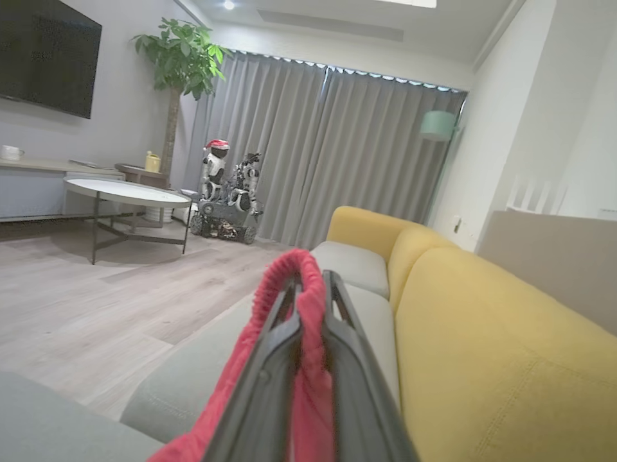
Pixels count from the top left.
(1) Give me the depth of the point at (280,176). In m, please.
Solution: 3.84 meters
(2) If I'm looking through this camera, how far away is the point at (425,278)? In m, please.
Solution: 1.11 meters
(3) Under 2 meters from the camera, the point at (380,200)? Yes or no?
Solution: No
